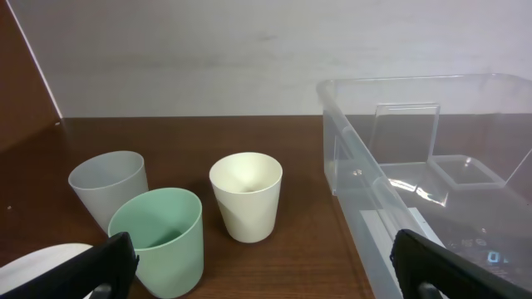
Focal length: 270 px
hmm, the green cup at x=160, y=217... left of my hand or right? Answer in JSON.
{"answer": "left"}
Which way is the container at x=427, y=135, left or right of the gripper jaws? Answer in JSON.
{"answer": "right"}
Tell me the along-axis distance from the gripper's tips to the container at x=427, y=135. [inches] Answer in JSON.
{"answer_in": 12.4}
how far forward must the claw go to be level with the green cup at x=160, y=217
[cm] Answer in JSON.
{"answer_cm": 14.7}
